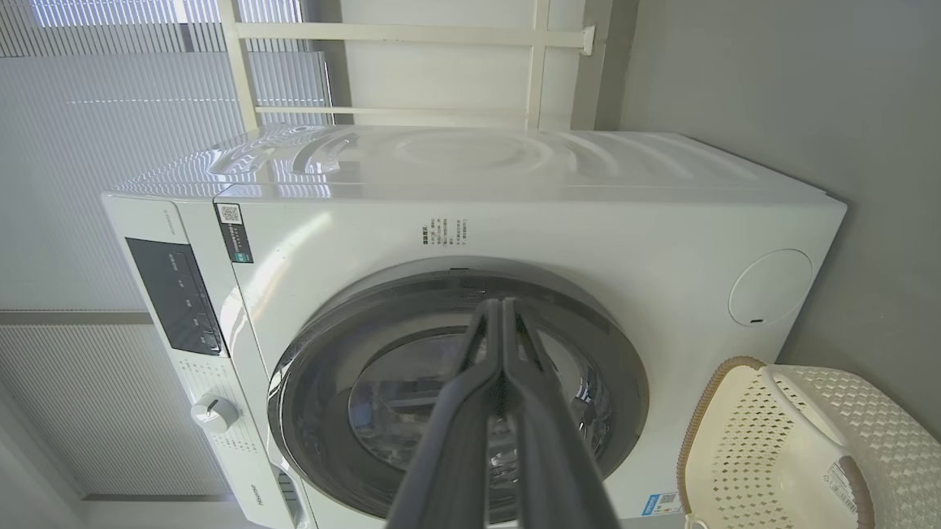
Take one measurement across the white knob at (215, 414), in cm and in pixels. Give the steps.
Physical size ≈ 4.6 cm
Endpoints: (199, 399), (228, 427)
Apparent size = √((228 − 199)² + (427 − 399)²) = 40 px
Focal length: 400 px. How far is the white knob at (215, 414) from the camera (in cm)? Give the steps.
Depth = focal length × physical size ÷ apparent size = 400 × 4.6 ÷ 40 = 46.0 cm
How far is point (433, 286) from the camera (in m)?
0.361
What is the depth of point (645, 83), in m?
0.879
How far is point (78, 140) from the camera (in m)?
0.938
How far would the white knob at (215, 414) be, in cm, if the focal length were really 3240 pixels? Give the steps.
Depth = focal length × physical size ÷ apparent size = 3240 × 4.6 ÷ 40 = 372.6 cm
